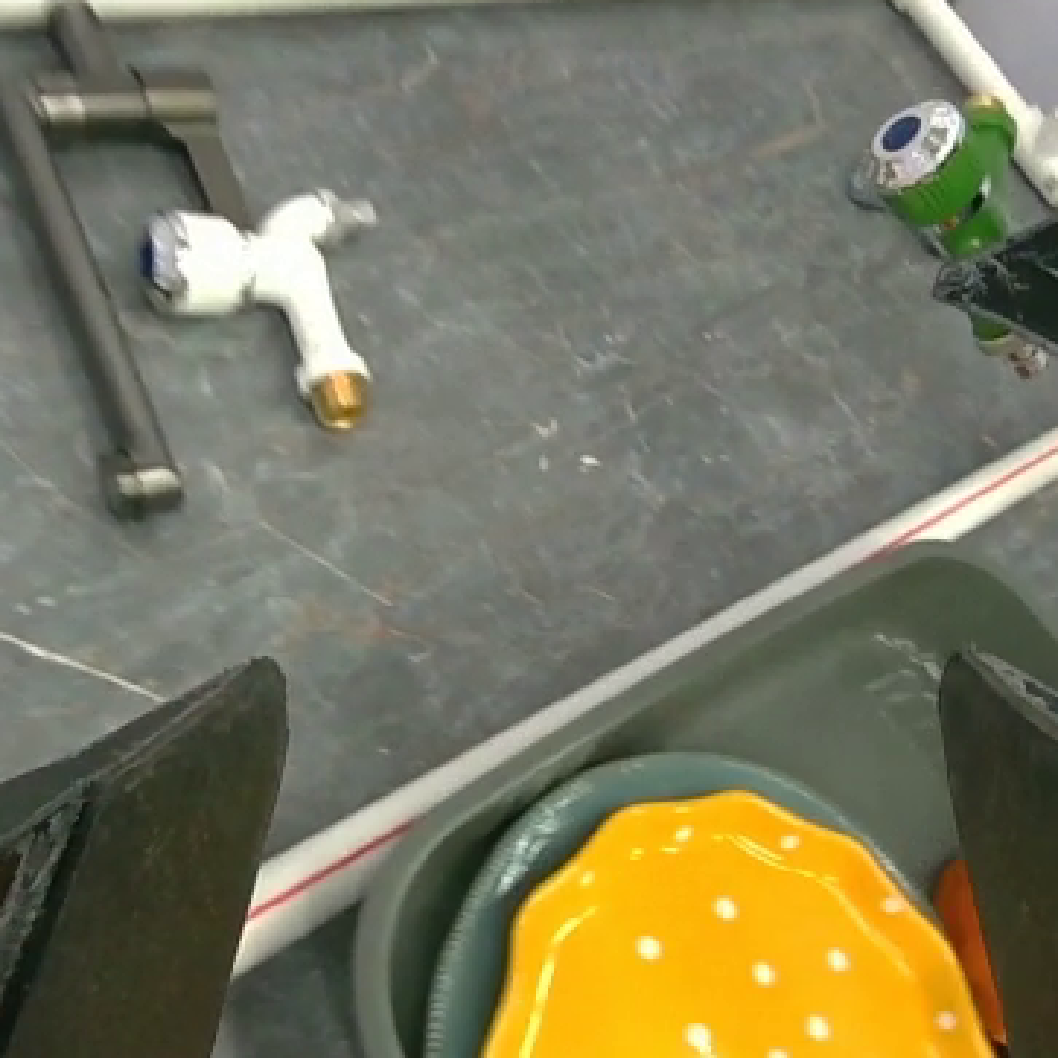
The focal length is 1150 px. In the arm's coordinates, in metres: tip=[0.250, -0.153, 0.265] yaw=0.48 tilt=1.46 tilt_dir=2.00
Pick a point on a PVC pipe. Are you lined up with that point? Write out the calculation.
PVC pipe: pixel (310, 881)
Going straight down, the gripper lands at: (241, 1012)
Offset right in the image ~ 0.009 m
Offset up in the image ~ 0.033 m
Image right, in the arm's axes = (cos(yaw), sin(yaw)) = (cos(0.48), sin(0.48)) = (0.887, 0.462)
Image up, in the arm's axes = (-sin(yaw), cos(yaw)) = (-0.462, 0.887)
Move = offset right * image right + offset up * image up = 0.009 * (0.887, 0.462) + 0.033 * (-0.462, 0.887) = (-0.007, 0.033) m
Goal = tip + move = (0.250, -0.153) + (-0.007, 0.033) = (0.243, -0.120) m
Distance to move = sqrt((-0.007)**2 + 0.033**2) = 0.034 m
Lined up (within 0.02 m)? 0.034 >= 0.02, so no
